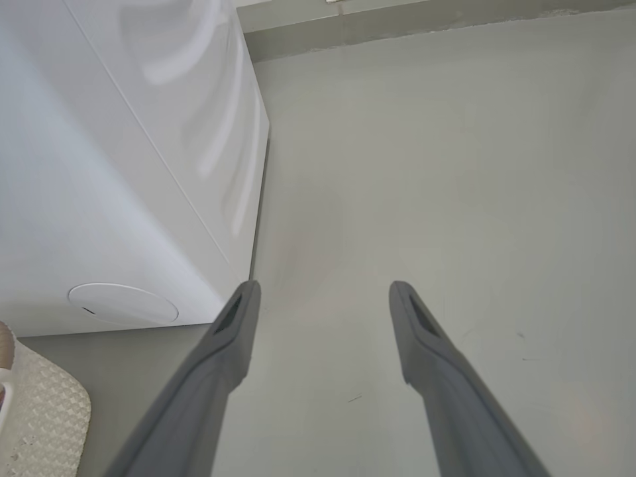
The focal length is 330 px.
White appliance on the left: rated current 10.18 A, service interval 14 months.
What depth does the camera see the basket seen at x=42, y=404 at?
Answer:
About 28 cm
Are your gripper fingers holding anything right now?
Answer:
No, they're empty.
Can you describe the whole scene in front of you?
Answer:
A mostly empty, smooth grey floor with a few small dark marks fills much of the view, and my two grey gripper fingers reach in from the bottom. On the left stands a white appliance with a round-edged cover near its base, and a cream container with a woven texture is partly visible in the lower left corner. A low grey ledge or wall base runs along the top.
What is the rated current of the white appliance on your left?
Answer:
10.18 A
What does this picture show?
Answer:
It shows two grey gripper fingers over a bare grey floor, with a white appliance and part of a woven-textured container on the left.
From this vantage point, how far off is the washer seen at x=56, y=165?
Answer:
About 19 cm
